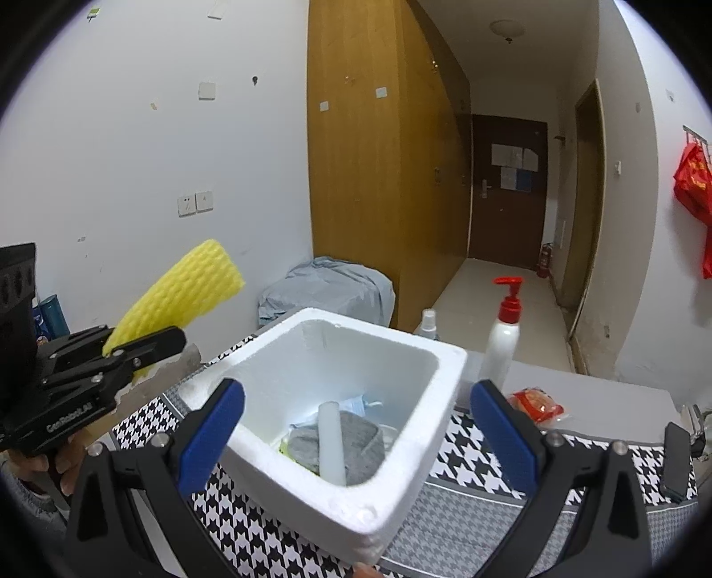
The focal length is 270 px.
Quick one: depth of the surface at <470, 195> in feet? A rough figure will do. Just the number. 11
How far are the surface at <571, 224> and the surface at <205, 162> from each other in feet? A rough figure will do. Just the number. 10
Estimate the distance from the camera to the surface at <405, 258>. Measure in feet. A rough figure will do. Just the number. 5
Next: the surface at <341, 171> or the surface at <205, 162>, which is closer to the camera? surface at <205, 162>
